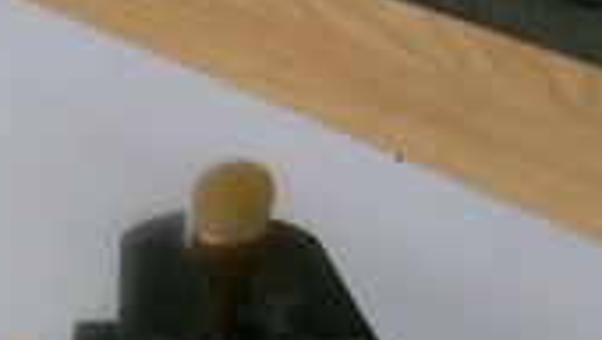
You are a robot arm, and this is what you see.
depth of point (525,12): 50.6 inches
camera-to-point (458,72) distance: 13.4 inches
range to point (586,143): 12.6 inches
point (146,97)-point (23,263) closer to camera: point (23,263)
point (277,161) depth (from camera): 11.1 inches
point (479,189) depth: 12.0 inches
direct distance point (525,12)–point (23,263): 45.2 inches
